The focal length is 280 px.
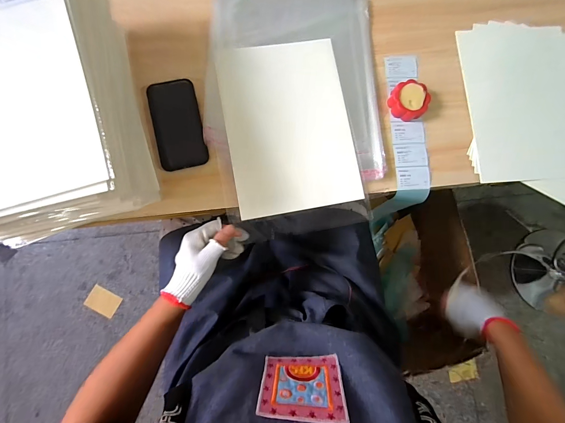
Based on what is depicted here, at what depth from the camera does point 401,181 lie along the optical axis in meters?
0.485

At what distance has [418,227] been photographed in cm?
102.6

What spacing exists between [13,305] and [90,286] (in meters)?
0.318

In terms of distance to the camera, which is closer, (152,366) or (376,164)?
(152,366)

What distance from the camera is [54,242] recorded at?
1.167 meters

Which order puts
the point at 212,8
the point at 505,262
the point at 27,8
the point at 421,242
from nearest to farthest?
the point at 27,8 → the point at 212,8 → the point at 421,242 → the point at 505,262

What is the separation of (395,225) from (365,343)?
0.806 meters

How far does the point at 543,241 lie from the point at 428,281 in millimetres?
758

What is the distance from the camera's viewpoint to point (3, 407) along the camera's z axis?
110.7 centimetres

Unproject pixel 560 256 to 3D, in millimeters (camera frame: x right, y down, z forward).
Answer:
(1291, 208, 1289)

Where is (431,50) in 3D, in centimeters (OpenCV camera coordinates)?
(28.2, -30.5, 52.4)

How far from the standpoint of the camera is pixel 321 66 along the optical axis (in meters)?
0.491

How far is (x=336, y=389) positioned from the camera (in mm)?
271

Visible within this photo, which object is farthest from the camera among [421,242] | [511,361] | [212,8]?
[421,242]

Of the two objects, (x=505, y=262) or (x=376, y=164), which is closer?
(x=376, y=164)

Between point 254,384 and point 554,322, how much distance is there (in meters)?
1.913

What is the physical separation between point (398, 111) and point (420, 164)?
10.0 cm

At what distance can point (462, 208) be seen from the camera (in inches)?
53.08

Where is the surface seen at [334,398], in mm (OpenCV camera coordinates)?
(49, 176, 261)

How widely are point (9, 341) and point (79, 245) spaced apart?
453 mm

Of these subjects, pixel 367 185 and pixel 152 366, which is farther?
pixel 367 185

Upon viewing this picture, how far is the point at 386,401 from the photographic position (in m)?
0.249

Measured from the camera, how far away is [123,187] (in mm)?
360
